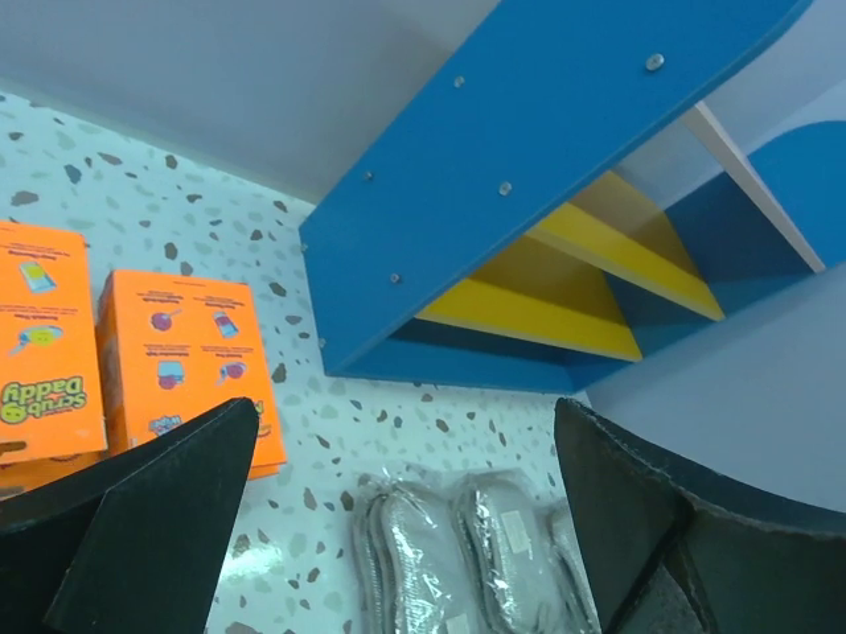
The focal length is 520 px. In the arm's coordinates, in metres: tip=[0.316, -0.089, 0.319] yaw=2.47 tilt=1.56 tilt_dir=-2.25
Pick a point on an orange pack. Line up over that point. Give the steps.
Orange pack: at (50, 406)
Where the gripper would land: (98, 604)
Offset right in the picture ~ -0.077 m
Offset up in the picture ~ 0.074 m
Picture right, in the arm's axes = (cos(yaw), sin(yaw)) = (cos(2.47), sin(2.47)) = (-0.783, 0.622)
Picture up, in the arm's axes = (-sin(yaw), cos(yaw)) = (-0.622, -0.783)
Move = offset right * picture right + offset up * picture up = -0.077 * (-0.783, 0.622) + 0.074 * (-0.622, -0.783) = (0.014, -0.106) m
Target = tip + move = (0.316, -0.089) + (0.014, -0.106) = (0.330, -0.195) m
Distance to move = sqrt(0.014**2 + (-0.106)**2) = 0.107 m
Lined up before moving (within 0.02 m)? 0.107 >= 0.02, so no
